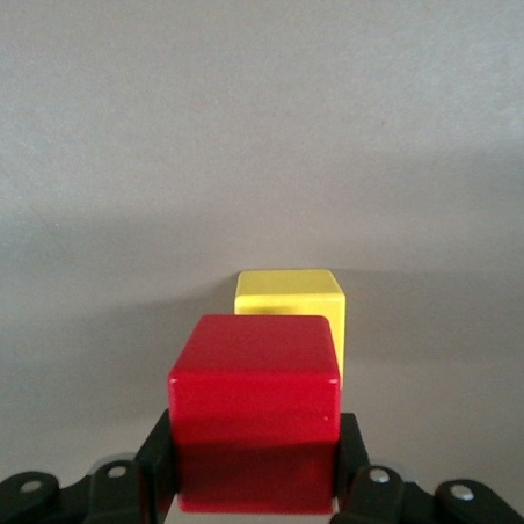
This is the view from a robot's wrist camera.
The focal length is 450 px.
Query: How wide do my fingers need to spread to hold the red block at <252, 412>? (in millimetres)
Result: It measures about 51 millimetres.
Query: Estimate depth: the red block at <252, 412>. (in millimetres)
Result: Approximately 131 millimetres.
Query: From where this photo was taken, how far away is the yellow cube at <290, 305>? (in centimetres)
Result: Its depth is about 20.8 centimetres.
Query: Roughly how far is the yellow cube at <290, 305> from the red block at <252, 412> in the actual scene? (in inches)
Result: About 3.2 inches, straight-line.
